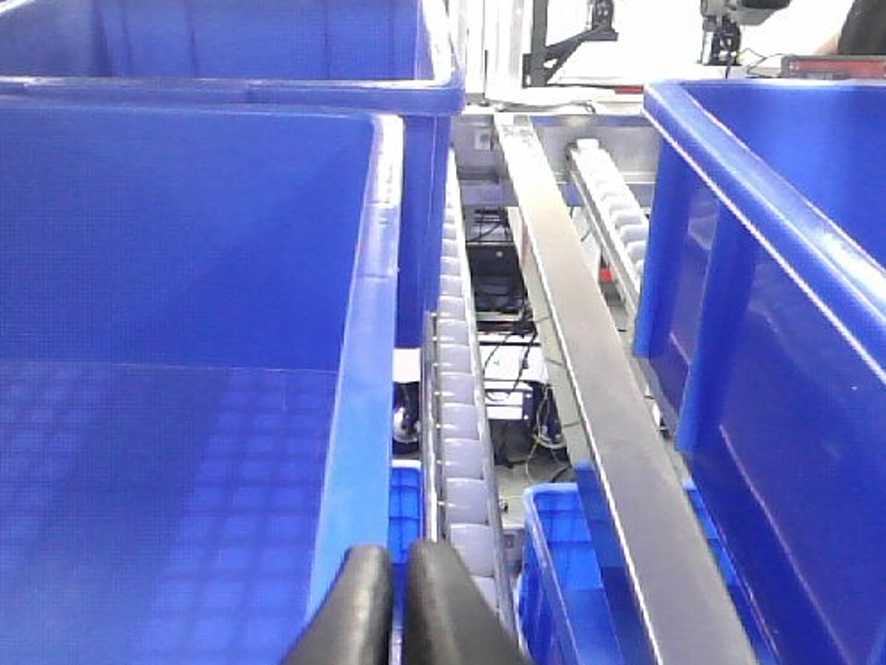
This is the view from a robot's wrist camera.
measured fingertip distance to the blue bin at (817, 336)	10 in
